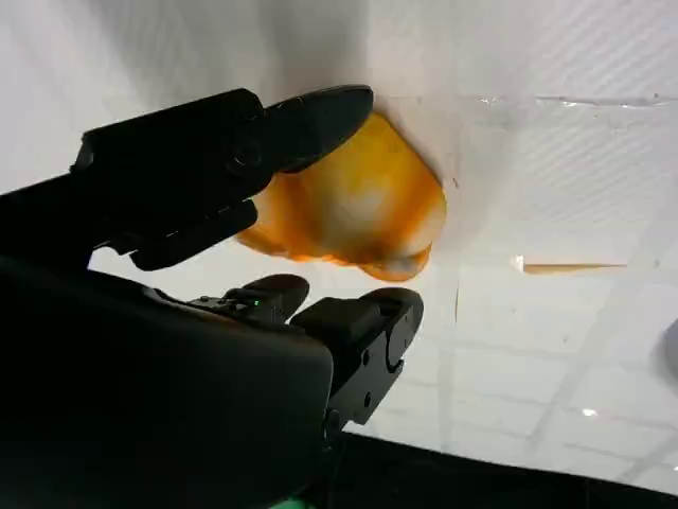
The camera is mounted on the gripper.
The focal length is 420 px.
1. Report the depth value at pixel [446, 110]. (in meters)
About 0.156 m.
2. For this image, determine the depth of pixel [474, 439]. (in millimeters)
About 454 mm.
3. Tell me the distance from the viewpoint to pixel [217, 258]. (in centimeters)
About 27.8 cm.
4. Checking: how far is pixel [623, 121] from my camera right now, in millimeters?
About 141 mm.
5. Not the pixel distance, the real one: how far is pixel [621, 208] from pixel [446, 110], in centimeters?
About 8.4 cm.
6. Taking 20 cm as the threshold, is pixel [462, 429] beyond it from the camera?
Yep.
